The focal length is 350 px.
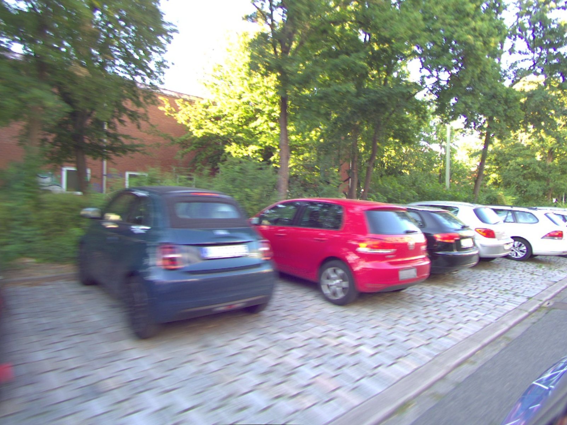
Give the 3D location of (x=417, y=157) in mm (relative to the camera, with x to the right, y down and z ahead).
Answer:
(15598, -6209, 42246)

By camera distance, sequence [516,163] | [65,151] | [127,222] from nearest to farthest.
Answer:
1. [127,222]
2. [65,151]
3. [516,163]

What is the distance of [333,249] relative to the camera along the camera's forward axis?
16.9ft

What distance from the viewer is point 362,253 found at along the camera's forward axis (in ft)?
15.9

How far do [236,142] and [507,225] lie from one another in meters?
16.4

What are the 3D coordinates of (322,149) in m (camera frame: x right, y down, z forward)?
(1.46, -2.28, 13.43)

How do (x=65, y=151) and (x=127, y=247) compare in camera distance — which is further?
(x=65, y=151)

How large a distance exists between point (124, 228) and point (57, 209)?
3.43m

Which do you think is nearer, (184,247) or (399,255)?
(184,247)

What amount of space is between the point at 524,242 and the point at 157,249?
10.5 metres

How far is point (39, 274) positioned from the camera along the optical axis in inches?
210

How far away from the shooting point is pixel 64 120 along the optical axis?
12773 millimetres

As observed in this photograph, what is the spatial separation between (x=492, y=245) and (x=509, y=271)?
68 centimetres

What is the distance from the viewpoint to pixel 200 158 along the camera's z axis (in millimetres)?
22864

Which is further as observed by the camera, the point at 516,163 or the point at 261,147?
the point at 516,163

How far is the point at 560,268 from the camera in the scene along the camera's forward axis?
9.40 meters

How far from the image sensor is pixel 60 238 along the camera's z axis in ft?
20.4

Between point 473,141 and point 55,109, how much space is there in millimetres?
72214

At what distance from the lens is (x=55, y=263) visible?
5.83 metres

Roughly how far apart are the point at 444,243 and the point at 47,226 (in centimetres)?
745

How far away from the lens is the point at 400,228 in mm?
5081

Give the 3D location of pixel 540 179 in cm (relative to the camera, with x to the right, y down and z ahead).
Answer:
(1872, -236, 2697)

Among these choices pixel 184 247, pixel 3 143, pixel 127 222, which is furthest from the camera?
pixel 3 143
